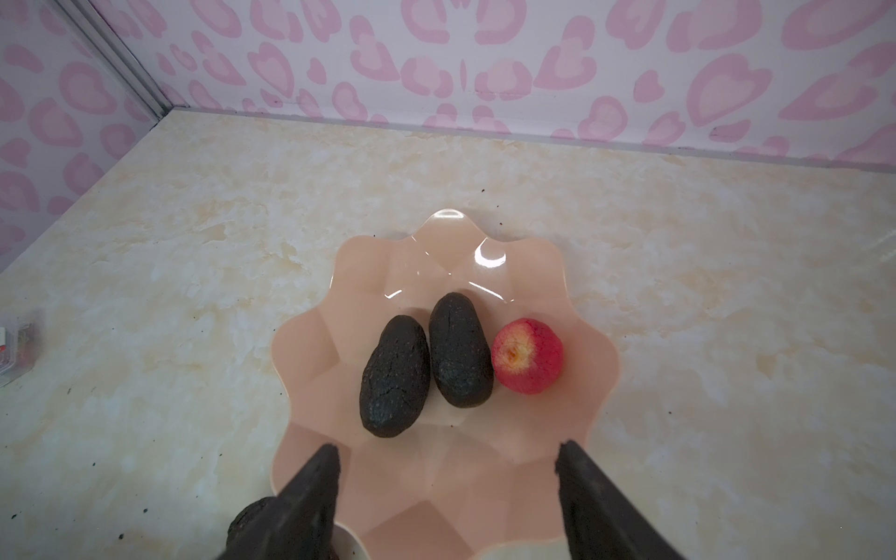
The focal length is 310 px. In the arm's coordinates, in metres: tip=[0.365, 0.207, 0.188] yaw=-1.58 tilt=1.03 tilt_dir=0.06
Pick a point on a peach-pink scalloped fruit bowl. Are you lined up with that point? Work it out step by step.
Peach-pink scalloped fruit bowl: pixel (449, 491)
Spot straight below the gripper: (467, 477)
Error right in the picture ≈ -0.013 m
Error up in the picture ≈ -0.007 m
Picture right, in the arm's axes = (cos(yaw), sin(yaw)) = (cos(-1.58), sin(-1.58)) = (-0.009, -1.000)
Picture up, in the arm's axes = (-sin(yaw), cos(yaw)) = (1.000, -0.009)
Move = error right × picture right + error up × picture up = -0.013 × (-0.009, -1.000) + (-0.007) × (1.000, -0.009) = (-0.007, 0.013) m
Target = tip + move = (0.365, 0.207) + (-0.007, 0.013) = (0.358, 0.220) m
Length of the move = √((-0.007)² + 0.013²) = 0.015 m
Lined up (within 0.02 m)? 0.015 < 0.02, so yes
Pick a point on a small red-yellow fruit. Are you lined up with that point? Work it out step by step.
Small red-yellow fruit: pixel (527, 346)
Spot straight below the gripper: (467, 477)
Error right in the picture ≈ 0.047 m
Error up in the picture ≈ 0.071 m
Picture right, in the arm's axes = (cos(yaw), sin(yaw)) = (cos(-1.58), sin(-1.58)) = (-0.009, -1.000)
Picture up, in the arm's axes = (-sin(yaw), cos(yaw)) = (1.000, -0.009)
Move = error right × picture right + error up × picture up = 0.047 × (-0.009, -1.000) + 0.071 × (1.000, -0.009) = (0.071, -0.048) m
Target = tip + move = (0.365, 0.207) + (0.071, -0.048) = (0.436, 0.159) m
Length of the move = √(0.071² + (-0.048)²) = 0.086 m
Lined up (within 0.02 m)? 0.086 ≥ 0.02, so no
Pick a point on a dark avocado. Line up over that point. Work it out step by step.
Dark avocado: pixel (396, 372)
Spot straight below the gripper: (467, 477)
Error right in the picture ≈ -0.049 m
Error up in the picture ≈ 0.064 m
Picture right, in the arm's axes = (cos(yaw), sin(yaw)) = (cos(-1.58), sin(-1.58)) = (-0.009, -1.000)
Picture up, in the arm's axes = (-sin(yaw), cos(yaw)) = (1.000, -0.009)
Move = error right × picture right + error up × picture up = -0.049 × (-0.009, -1.000) + 0.064 × (1.000, -0.009) = (0.064, 0.048) m
Target = tip + move = (0.365, 0.207) + (0.064, 0.048) = (0.429, 0.255) m
Length of the move = √(0.064² + 0.048²) = 0.080 m
Lined up to begin with (within 0.02 m)? 0.080 ≥ 0.02, so no
